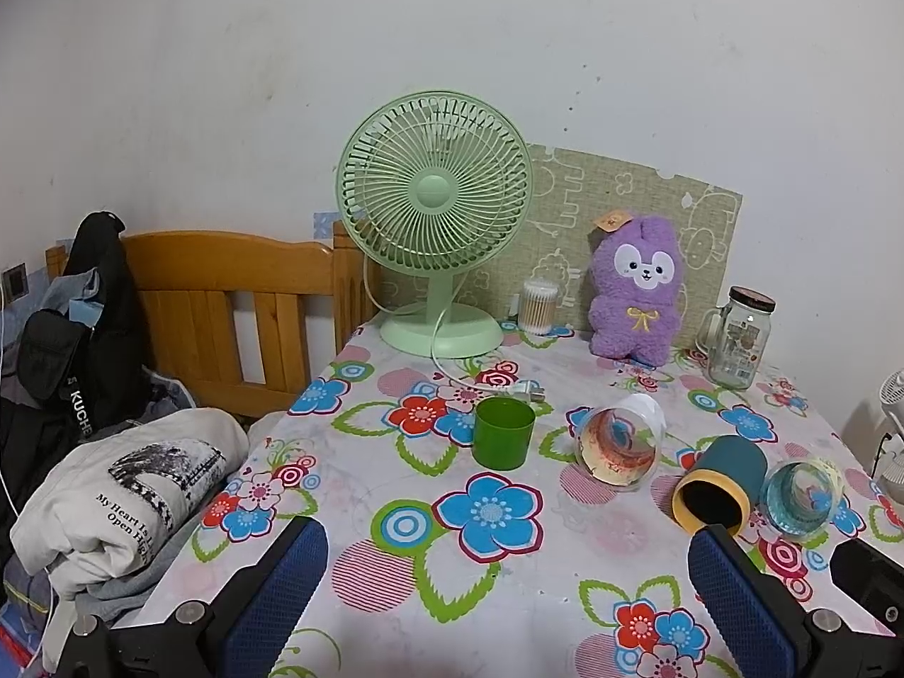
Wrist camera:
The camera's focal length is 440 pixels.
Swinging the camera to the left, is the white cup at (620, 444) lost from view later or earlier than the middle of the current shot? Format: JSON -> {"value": "earlier"}
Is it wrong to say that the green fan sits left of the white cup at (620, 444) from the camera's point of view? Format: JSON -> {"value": "no"}
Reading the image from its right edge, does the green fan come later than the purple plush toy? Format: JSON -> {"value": "yes"}
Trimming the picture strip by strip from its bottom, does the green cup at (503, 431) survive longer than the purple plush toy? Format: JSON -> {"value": "no"}
